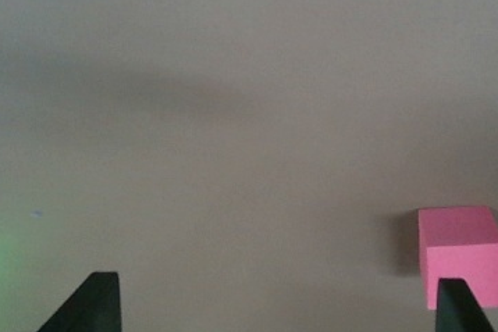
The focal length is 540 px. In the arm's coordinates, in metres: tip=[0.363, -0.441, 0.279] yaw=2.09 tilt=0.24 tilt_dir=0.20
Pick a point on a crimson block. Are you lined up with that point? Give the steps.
Crimson block: at (462, 252)
Spot straight below the gripper: (327, 66)
Offset right in the image ≈ 0.104 m
Offset up in the image ≈ -0.130 m
Image right, in the arm's axes = (cos(yaw), sin(yaw)) = (cos(2.09), sin(2.09)) = (-0.496, 0.868)
Image up, in the arm's axes = (-sin(yaw), cos(yaw)) = (-0.868, -0.496)
Move = offset right × image right + offset up × image up = 0.104 × (-0.496, 0.868) + (-0.130) × (-0.868, -0.496) = (0.061, 0.155) m
New position = tip + move = (0.363, -0.441) + (0.061, 0.155) = (0.424, -0.286) m
Distance to move = √(0.061² + 0.155²) = 0.167 m
Lined up (within 0.02 m)? 0.167 ≥ 0.02, so no
